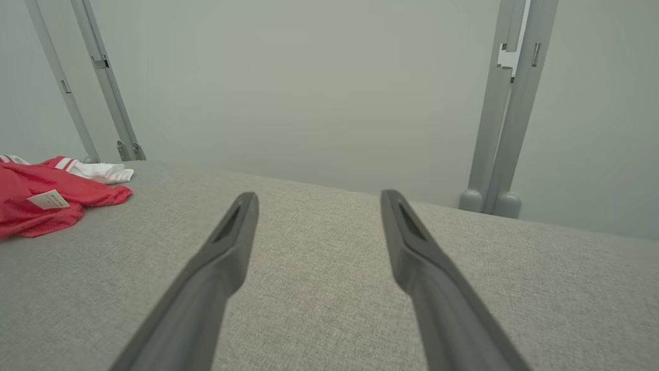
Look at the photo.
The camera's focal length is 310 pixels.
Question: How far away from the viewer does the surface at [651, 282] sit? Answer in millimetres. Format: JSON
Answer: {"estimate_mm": 245}

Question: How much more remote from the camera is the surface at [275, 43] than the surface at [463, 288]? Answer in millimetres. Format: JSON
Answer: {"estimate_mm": 554}

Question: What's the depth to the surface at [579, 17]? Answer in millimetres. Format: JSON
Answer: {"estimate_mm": 449}

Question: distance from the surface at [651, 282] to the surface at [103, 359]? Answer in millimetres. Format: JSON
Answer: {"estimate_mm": 401}

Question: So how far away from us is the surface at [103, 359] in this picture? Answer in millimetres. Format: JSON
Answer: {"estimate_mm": 192}

